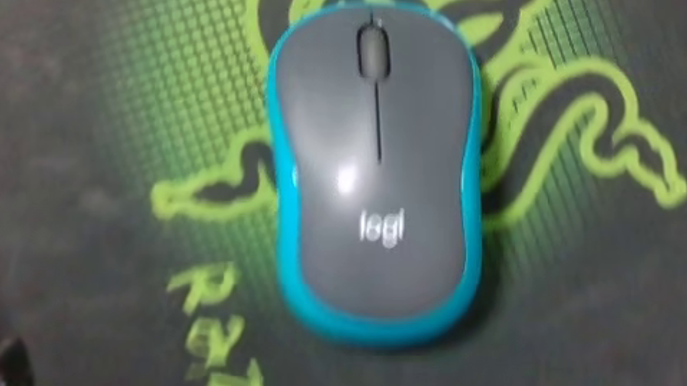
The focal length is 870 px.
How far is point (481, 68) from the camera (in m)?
0.26
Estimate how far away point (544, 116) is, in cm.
25.5
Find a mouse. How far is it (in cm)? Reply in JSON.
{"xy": [372, 83], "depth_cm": 22.5}
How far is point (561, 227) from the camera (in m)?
0.25
